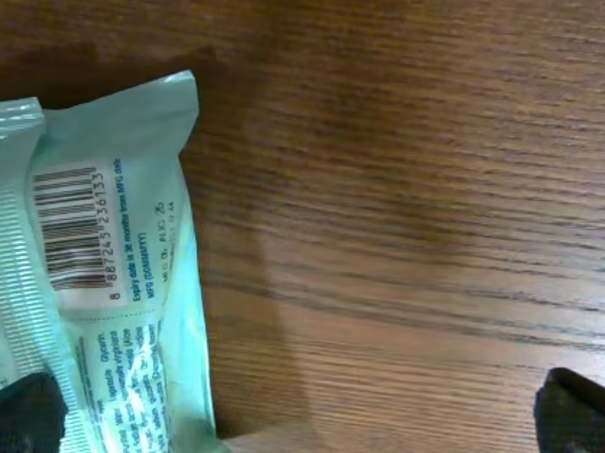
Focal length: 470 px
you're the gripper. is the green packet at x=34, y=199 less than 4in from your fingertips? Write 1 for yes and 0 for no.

1

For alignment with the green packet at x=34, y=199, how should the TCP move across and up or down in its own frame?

2.2in to the left, 1.4in up

